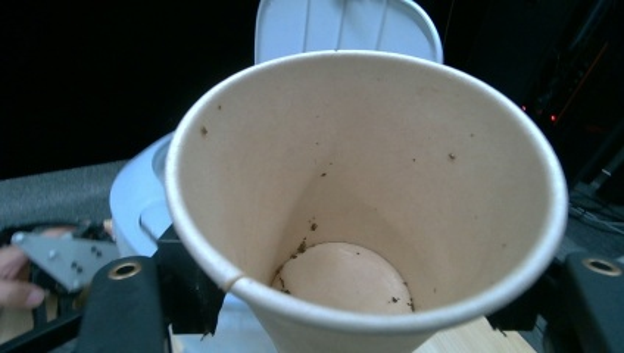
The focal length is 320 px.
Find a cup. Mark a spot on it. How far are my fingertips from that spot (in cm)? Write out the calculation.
Where the fingertips would meet: pixel (336, 195), depth ≈ 11.2 cm
Cup: pixel (352, 155), depth ≈ 12.8 cm
Forward = object depth - fingertip depth = 12.8 - 11.2 = 1.6 cm
Right of the fingertips ≈ 0.8 cm
Down from the fingertips ≈ -1.5 cm
Straight-line distance = sqrt(forward^2 + right^2 + down^2) = sqrt(1.6^2 + 0.8^2 + (-1.5)^2) = 2.3 cm
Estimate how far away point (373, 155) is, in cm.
12.4
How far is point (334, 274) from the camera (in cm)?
14.4
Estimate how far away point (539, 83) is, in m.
1.579
